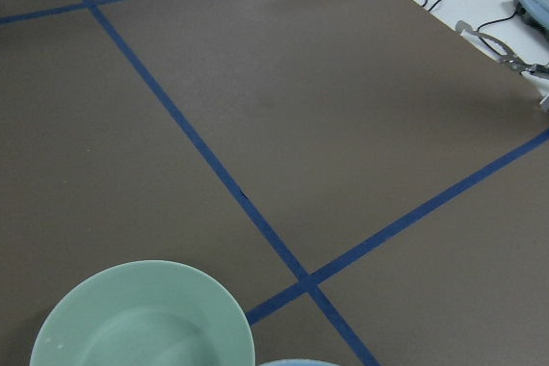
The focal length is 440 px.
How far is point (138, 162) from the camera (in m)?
0.379
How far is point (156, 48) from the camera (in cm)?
46.7
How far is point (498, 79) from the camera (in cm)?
53.6
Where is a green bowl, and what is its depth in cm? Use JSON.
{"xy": [142, 349], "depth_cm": 28.8}
